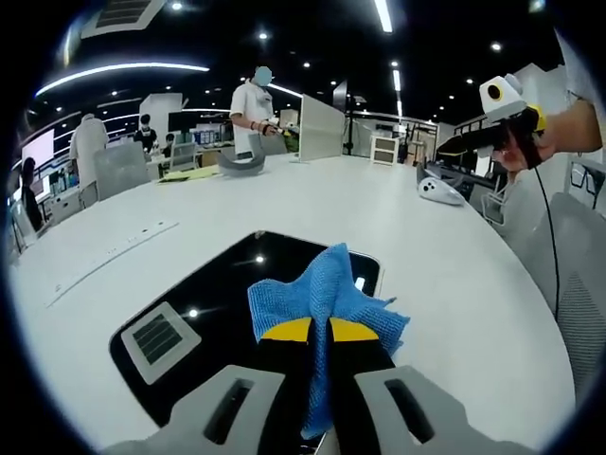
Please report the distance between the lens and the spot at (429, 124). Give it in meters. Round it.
Around 5.0 m.

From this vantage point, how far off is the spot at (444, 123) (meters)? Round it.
5.0 m.

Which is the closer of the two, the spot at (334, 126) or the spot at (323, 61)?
It looks like the spot at (334, 126) is nearer.

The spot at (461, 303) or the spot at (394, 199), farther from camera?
The spot at (394, 199) is the farther one.

